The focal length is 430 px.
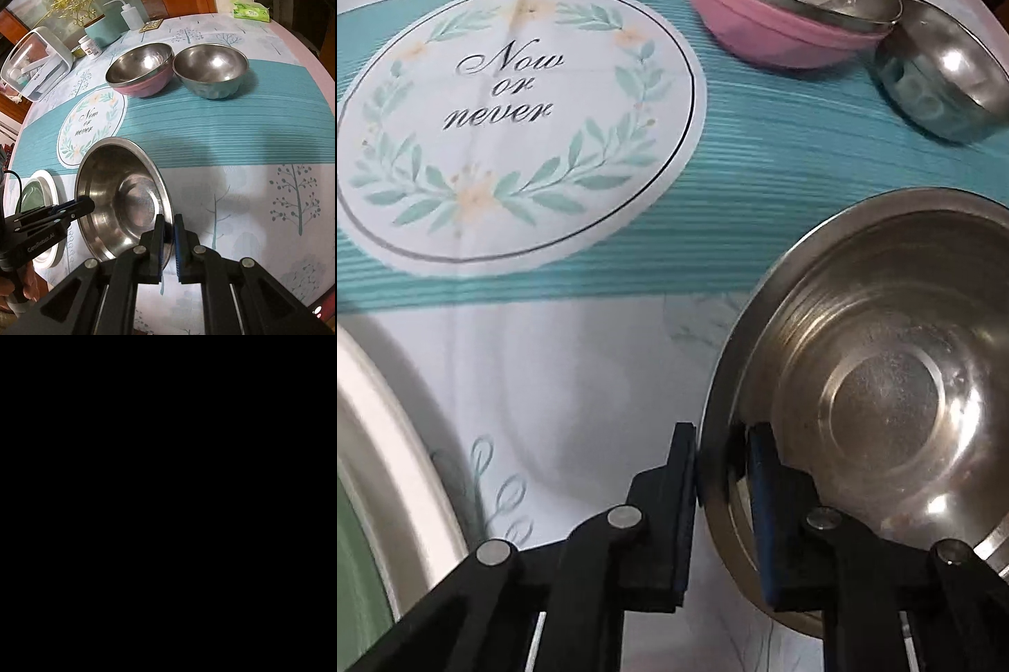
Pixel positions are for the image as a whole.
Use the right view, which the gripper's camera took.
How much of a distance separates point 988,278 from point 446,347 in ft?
0.653

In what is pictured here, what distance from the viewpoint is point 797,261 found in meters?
0.103

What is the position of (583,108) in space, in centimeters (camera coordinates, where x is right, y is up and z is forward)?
(-4.5, 10.6, 17.9)

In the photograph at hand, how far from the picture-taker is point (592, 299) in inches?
6.31

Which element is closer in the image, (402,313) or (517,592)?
(517,592)

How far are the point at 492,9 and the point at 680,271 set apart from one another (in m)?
0.206

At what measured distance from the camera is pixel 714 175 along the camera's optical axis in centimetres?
18.3

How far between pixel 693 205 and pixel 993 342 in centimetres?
13.7

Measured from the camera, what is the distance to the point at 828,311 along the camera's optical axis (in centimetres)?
13.1

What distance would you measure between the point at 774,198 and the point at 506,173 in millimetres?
121

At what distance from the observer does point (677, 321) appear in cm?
16.5

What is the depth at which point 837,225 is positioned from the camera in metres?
0.102

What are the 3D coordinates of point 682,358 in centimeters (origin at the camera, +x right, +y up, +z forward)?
(0.4, -0.9, 16.2)

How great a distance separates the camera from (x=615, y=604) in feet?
0.204

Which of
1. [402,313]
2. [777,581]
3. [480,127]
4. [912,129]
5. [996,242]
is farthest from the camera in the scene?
[912,129]

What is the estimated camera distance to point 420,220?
15.3 cm

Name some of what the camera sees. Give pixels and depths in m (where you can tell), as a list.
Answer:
- big steel bowl (899,387): 0.143 m
- pink bowl (779,17): 0.147 m
- small steel bowl (951,72)

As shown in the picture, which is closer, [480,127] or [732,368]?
[732,368]
